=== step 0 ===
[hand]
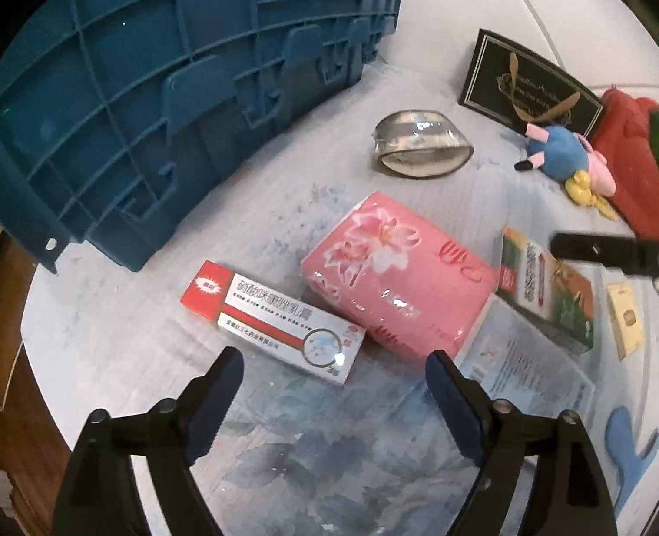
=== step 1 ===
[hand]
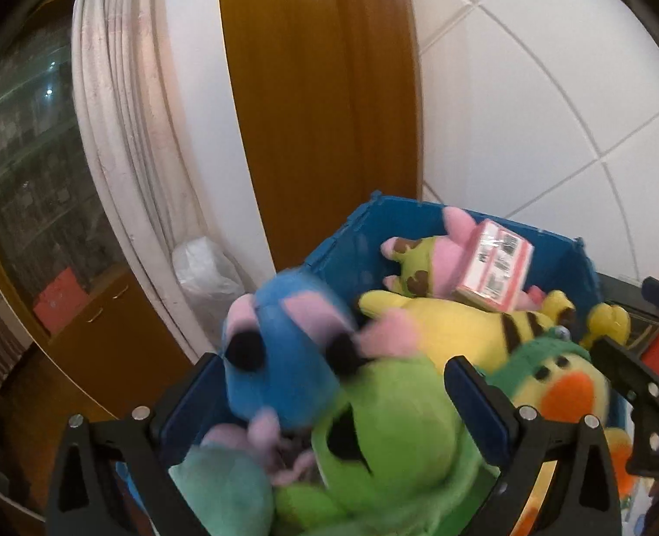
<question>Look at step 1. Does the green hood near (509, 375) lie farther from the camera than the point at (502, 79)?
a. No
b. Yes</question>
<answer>a. No</answer>
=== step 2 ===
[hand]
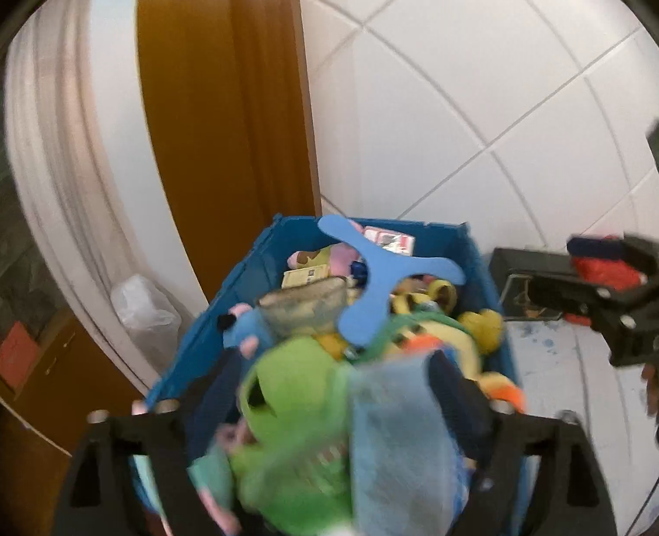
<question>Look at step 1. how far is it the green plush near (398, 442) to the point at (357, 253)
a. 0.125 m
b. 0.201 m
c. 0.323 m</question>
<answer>c. 0.323 m</answer>
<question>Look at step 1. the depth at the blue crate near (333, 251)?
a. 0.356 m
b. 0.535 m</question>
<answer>a. 0.356 m</answer>
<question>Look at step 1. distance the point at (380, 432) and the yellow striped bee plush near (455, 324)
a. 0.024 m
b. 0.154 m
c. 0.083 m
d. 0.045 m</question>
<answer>b. 0.154 m</answer>
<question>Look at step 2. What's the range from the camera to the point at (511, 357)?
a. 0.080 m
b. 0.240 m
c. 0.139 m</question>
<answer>b. 0.240 m</answer>
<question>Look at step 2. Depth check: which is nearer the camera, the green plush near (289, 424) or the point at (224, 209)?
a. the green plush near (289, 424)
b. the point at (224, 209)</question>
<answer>a. the green plush near (289, 424)</answer>
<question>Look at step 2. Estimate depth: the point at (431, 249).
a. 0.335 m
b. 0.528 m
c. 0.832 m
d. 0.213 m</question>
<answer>b. 0.528 m</answer>
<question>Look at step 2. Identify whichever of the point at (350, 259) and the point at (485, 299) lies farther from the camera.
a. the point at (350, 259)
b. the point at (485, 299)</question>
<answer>a. the point at (350, 259)</answer>
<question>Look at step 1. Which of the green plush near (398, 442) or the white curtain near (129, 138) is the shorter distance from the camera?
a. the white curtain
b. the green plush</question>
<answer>b. the green plush</answer>
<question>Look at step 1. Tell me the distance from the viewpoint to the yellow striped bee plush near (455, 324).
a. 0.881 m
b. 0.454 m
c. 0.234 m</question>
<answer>c. 0.234 m</answer>
